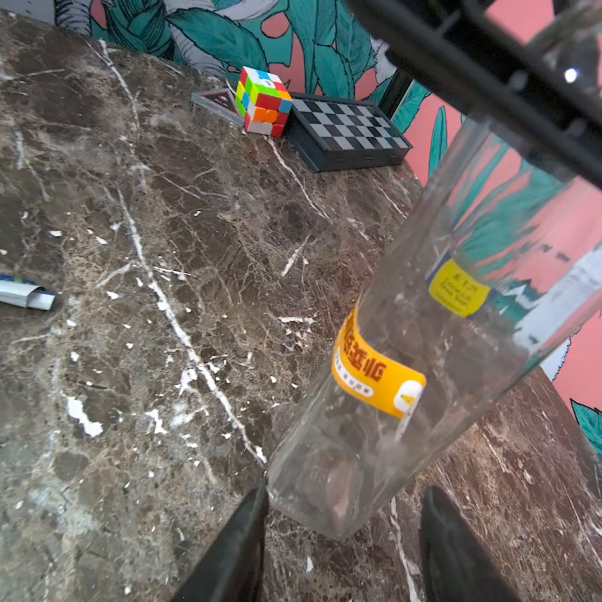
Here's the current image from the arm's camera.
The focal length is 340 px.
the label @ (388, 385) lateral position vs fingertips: right: 14 millimetres
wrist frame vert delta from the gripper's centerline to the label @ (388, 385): up: 17 millimetres
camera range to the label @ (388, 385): 111 millimetres
